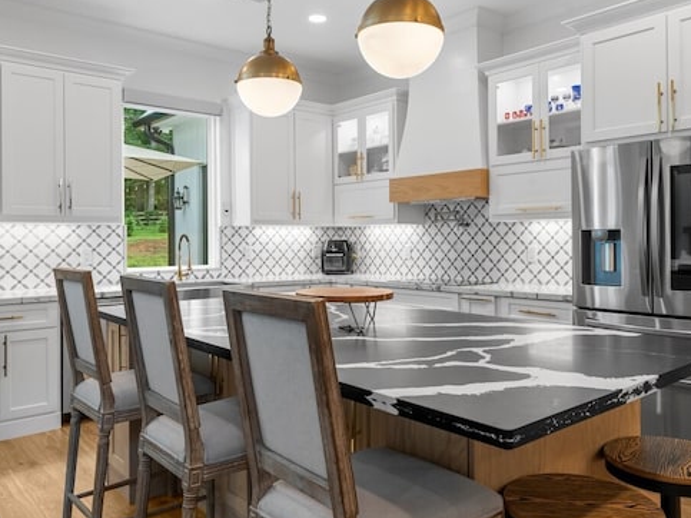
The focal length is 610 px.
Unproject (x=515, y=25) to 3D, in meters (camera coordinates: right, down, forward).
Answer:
(1.26, -1.73, 4.45)

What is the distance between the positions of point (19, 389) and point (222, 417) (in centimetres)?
250

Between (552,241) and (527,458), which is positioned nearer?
(527,458)

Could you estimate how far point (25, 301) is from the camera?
3.91m

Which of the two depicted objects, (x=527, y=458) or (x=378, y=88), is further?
(x=378, y=88)

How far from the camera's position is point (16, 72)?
401 cm

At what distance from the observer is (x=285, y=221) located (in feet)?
17.6

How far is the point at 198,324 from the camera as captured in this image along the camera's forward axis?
2450 mm

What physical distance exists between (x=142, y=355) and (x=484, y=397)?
128 cm

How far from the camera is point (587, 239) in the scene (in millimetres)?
3282

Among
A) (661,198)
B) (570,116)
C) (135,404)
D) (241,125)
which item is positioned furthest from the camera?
(241,125)

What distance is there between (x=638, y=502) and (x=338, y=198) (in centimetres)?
446

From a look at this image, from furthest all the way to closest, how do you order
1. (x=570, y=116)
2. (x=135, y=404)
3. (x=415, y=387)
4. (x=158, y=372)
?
(x=570, y=116)
(x=135, y=404)
(x=158, y=372)
(x=415, y=387)

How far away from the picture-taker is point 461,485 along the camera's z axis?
146cm

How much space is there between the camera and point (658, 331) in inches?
118

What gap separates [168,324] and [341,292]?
0.66 meters

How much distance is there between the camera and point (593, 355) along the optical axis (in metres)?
1.75

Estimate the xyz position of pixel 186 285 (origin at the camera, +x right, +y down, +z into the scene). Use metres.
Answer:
(-1.23, 0.20, 4.84)

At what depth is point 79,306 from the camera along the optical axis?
2.42m

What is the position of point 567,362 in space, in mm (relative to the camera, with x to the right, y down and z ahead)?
(603, 282, 1660)

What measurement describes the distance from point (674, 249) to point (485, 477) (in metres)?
1.94

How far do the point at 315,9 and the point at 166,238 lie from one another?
2252mm

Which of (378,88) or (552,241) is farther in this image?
(378,88)
